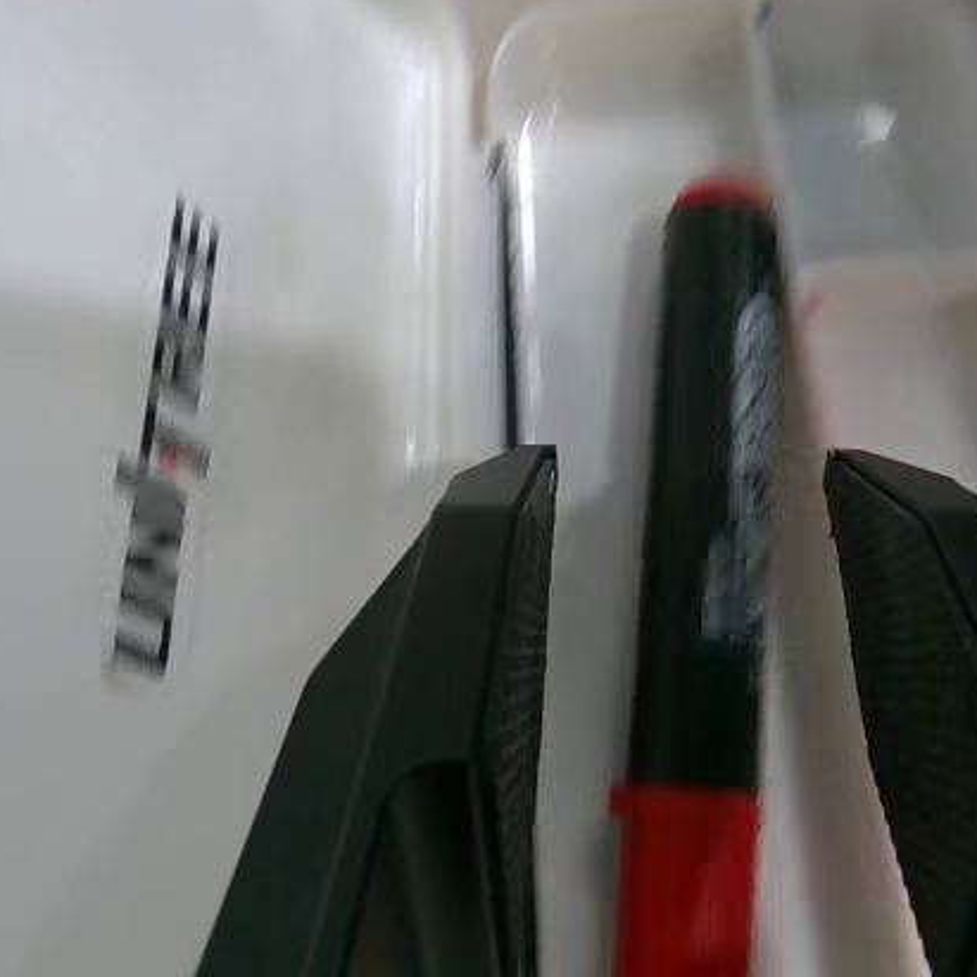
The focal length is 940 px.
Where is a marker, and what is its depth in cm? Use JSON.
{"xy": [709, 552], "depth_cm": 12.7}
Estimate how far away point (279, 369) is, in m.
0.12
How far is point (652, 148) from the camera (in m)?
0.16
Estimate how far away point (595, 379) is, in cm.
15.0
